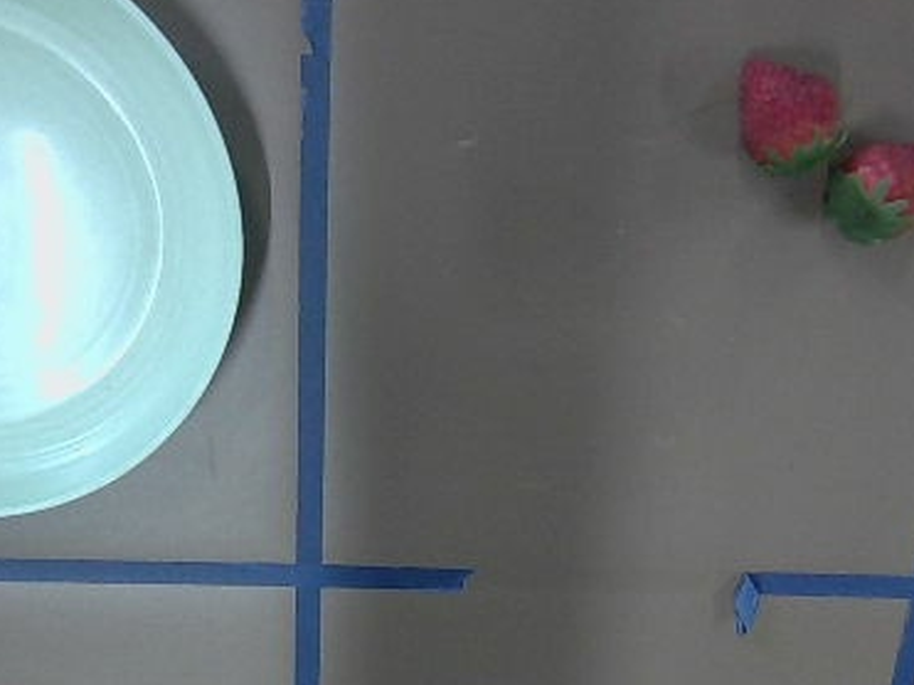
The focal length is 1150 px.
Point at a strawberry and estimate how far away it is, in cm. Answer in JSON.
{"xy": [792, 121], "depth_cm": 36.2}
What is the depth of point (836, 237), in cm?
40.0
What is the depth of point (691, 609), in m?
0.45
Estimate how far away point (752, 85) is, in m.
0.37
